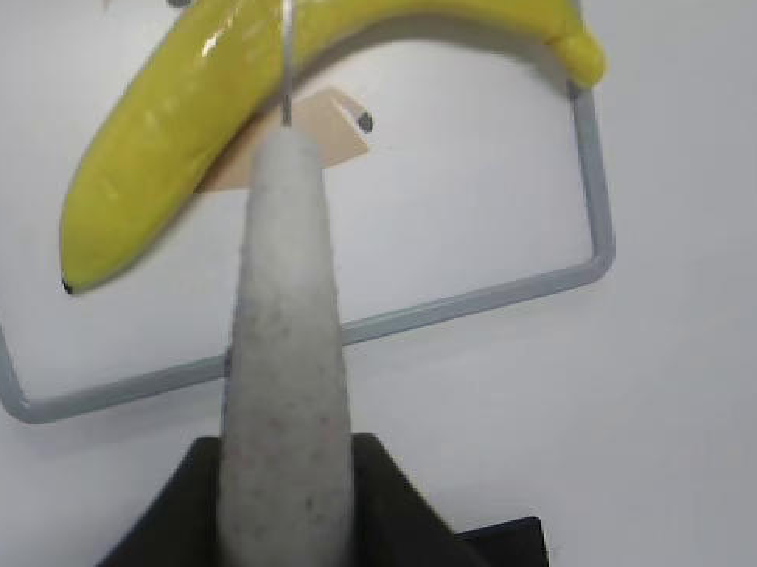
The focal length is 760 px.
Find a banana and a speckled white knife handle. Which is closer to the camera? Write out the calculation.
Banana: pixel (215, 69), depth ≈ 23.0 cm
Speckled white knife handle: pixel (286, 496), depth ≈ 9.5 cm
Depths: 9.5 < 23.0
Closer: speckled white knife handle
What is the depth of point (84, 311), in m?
0.273
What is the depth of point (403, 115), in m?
0.267
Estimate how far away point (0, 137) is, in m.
0.261
